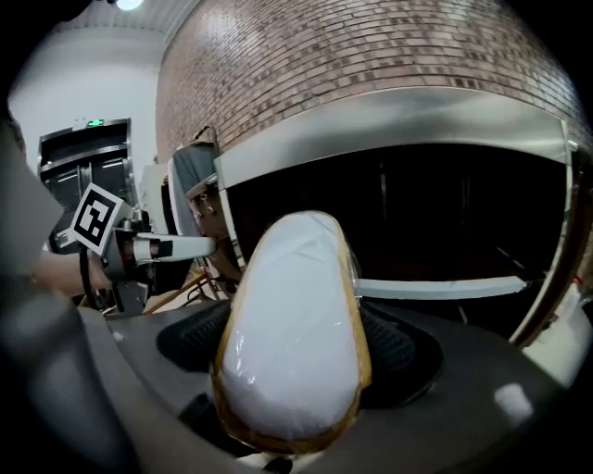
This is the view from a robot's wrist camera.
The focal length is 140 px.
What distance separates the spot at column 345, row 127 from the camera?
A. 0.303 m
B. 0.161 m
B.
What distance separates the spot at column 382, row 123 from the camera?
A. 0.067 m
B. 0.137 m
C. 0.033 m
B.
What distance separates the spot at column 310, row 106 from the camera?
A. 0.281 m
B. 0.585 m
B.
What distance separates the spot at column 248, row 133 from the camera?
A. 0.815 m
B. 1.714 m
A.
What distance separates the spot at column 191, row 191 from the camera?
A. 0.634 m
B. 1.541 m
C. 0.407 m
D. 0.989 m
C.
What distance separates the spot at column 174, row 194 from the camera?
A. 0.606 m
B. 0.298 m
A.
